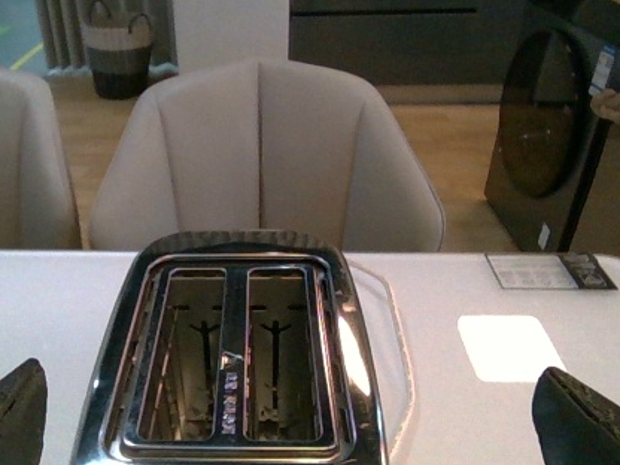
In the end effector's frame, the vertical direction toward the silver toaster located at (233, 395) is down.
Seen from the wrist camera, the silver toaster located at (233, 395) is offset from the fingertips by 1.2 centimetres left.
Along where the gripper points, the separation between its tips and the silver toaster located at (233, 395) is 15.4 centimetres.
